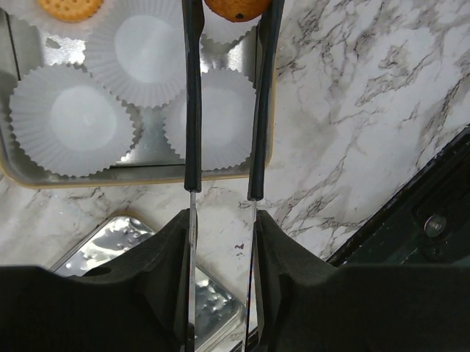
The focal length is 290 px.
Q1. Which edge of the photo, left or right, is the tray @ column 28, row 48 nearer to? Answer in JSON.
A1. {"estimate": "left"}

Q2. If a pan meant to centre the orange cookie @ column 72, row 11 went the wrong way, which edge of the view would the orange cookie @ column 72, row 11 drift toward, left or right? Answer in JSON.
A2. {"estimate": "left"}

